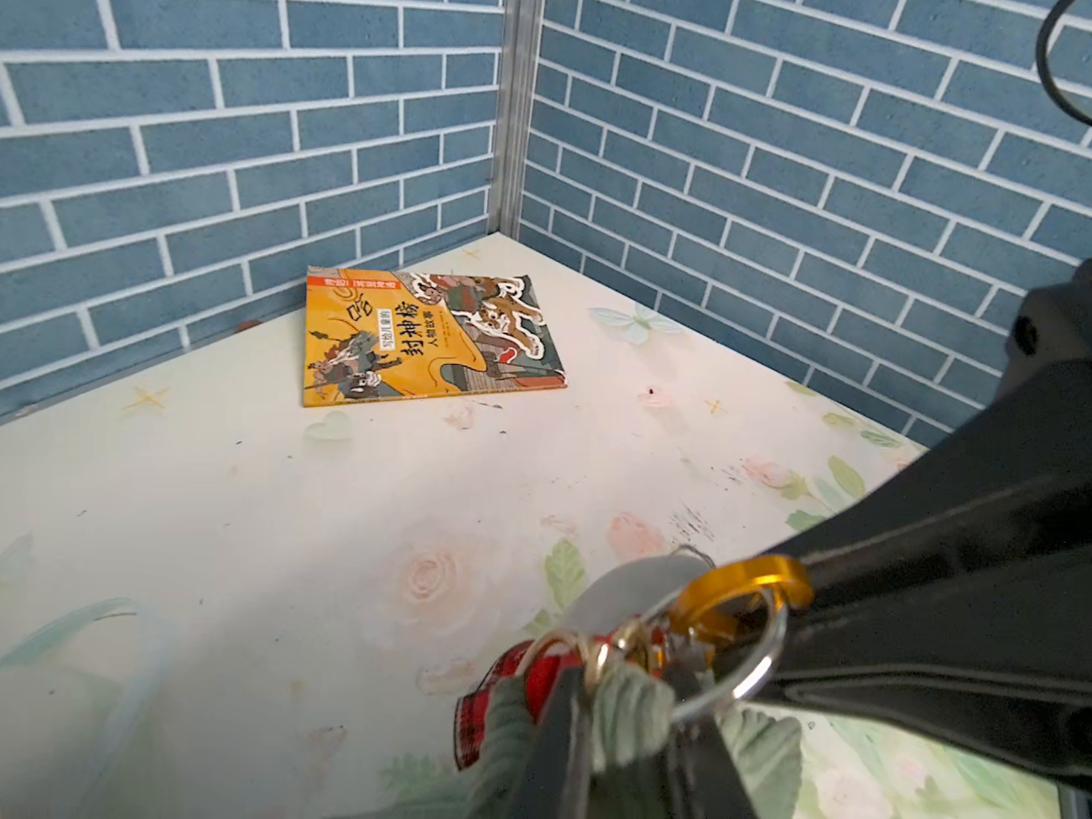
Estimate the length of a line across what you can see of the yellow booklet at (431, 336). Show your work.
True size: about 22.3 cm
Endpoints: (307, 336), (550, 336)
Size in pixels = 550 - 307 = 243 px
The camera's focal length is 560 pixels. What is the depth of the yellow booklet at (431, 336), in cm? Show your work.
Depth = focal length * true size / size in pixels = 560 * 22.3 / 243 = 51.4 cm
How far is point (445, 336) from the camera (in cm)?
55.0
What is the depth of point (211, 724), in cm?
28.3
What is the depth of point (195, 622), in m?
0.317
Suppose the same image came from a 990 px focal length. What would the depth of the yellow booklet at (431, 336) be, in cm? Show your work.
Depth = focal length * true size / size in pixels = 990 * 22.3 / 243 = 90.9 cm
